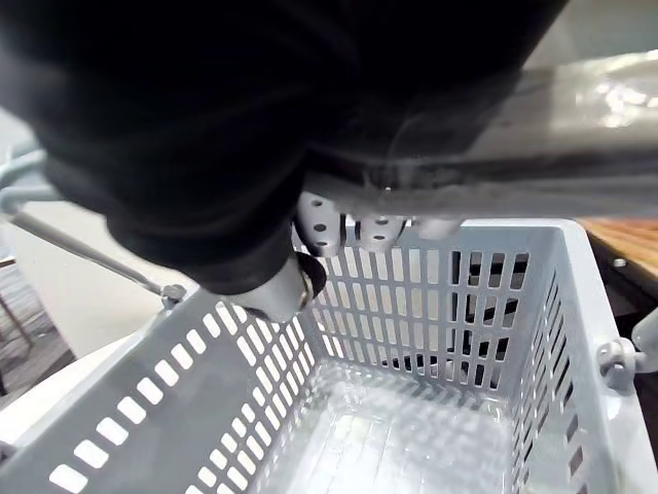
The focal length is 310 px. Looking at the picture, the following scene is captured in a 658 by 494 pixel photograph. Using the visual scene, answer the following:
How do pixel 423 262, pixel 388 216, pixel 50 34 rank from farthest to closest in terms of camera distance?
pixel 423 262 → pixel 388 216 → pixel 50 34

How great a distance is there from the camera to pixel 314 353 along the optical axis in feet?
1.189

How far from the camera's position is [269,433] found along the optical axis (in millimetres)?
300

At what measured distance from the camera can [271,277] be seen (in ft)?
0.272

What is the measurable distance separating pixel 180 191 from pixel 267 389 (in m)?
0.286

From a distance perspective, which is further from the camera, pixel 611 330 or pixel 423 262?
pixel 423 262

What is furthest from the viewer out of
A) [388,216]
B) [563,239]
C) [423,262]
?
[423,262]

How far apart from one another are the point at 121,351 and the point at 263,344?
0.128 m

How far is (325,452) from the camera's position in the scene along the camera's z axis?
0.981 feet

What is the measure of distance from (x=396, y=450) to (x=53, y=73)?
34.1 cm

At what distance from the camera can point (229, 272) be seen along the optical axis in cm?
7.1

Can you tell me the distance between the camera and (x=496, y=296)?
0.246 metres

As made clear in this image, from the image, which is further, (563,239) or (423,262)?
(423,262)

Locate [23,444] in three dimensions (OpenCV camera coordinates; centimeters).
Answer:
(-14.2, 8.8, 14.4)

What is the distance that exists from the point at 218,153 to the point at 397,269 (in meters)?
0.246

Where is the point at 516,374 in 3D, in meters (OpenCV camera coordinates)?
(0.174, 0.102, 0.275)

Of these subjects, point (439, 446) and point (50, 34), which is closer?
point (50, 34)

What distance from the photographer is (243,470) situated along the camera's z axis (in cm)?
26.9

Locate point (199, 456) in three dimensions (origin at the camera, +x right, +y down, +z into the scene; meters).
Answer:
(-0.090, 0.147, 0.231)

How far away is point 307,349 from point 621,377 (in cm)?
28.3

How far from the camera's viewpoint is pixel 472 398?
30.1 centimetres

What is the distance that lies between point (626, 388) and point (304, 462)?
27.1 cm

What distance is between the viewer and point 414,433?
0.978ft
